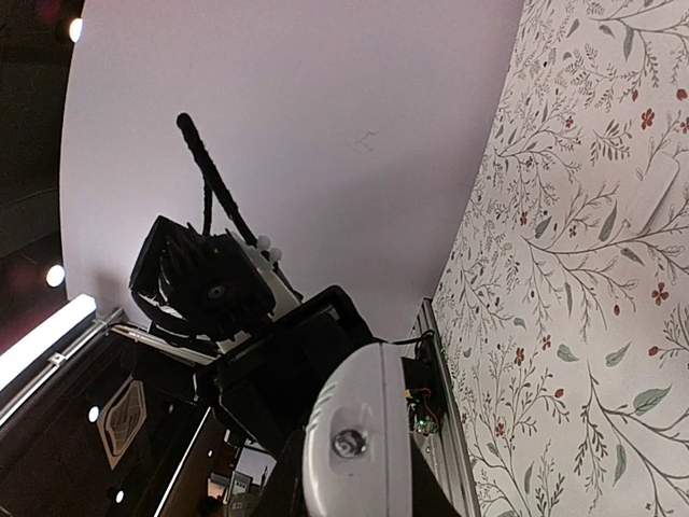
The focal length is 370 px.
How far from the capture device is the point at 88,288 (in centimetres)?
82.4

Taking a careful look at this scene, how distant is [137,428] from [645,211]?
4998 millimetres

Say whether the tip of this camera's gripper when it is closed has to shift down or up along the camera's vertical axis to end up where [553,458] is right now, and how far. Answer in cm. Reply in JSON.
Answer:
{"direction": "down", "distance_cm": 10.3}

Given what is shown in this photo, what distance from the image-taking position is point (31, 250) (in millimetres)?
2027

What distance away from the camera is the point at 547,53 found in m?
0.39

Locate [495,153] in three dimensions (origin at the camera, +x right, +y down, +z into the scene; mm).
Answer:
(237, -165, 536)

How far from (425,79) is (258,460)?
13.722 ft

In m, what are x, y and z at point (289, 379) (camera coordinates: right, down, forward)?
(-0.030, 0.065, 0.187)

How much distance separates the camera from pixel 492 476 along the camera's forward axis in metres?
0.30

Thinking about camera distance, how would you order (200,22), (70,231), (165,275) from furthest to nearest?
(70,231)
(200,22)
(165,275)

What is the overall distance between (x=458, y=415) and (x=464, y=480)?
0.320ft

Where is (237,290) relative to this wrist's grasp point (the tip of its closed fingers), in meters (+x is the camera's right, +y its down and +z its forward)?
(-0.045, -0.039, 0.051)

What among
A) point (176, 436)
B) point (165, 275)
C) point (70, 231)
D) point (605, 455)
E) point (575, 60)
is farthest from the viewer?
point (176, 436)

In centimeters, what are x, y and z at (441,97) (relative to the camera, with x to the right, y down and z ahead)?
(17.6, -29.3, 61.7)

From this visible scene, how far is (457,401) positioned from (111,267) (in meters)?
0.83

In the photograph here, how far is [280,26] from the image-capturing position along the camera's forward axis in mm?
588

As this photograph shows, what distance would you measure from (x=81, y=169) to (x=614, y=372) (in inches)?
39.57

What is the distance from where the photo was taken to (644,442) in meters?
0.15

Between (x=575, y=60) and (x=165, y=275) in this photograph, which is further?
(x=575, y=60)

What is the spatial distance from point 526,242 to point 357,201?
1.238 ft

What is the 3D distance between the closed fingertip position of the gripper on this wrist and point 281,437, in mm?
77

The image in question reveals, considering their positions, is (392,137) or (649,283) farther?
(392,137)

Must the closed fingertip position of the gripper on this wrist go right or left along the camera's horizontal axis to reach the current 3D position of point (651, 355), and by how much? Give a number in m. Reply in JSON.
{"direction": "right", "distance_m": 0.187}

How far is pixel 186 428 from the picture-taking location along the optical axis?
489.8 cm

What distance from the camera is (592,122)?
279 mm

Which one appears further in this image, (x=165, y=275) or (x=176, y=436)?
(x=176, y=436)

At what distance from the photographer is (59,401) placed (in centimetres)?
252.1
